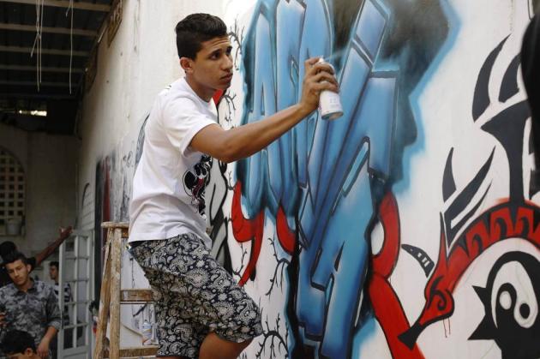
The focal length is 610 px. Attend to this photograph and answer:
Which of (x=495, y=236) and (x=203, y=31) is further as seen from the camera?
(x=203, y=31)

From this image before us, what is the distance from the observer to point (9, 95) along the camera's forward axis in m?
14.9

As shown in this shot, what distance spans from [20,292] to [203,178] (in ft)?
14.9

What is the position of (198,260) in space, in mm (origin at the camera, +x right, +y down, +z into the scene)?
(-290, 330, 2486)

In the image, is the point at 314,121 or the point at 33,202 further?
the point at 33,202

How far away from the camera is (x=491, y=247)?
181 cm

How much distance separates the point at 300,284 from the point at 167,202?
33.9 inches

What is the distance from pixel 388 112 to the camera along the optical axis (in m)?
2.37

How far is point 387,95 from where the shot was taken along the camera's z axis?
239cm

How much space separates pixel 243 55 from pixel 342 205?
5.87 feet

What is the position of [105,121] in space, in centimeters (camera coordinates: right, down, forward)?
(-269, -95, 1000)

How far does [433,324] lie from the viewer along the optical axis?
2.04 metres

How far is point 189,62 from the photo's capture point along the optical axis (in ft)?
8.79

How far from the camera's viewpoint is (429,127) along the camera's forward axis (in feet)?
6.97

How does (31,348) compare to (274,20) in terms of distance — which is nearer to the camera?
(274,20)

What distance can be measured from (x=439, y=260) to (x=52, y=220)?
619 inches

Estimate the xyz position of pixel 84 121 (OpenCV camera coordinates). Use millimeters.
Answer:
(-4158, -1306, 13742)

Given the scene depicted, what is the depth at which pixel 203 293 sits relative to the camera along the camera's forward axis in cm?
242

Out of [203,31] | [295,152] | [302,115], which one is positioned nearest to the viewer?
[302,115]

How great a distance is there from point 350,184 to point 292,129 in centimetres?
74

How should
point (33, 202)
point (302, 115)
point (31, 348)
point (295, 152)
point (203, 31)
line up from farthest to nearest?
point (33, 202)
point (31, 348)
point (295, 152)
point (203, 31)
point (302, 115)

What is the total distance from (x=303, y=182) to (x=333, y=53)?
2.18 ft

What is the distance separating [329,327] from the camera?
273 centimetres
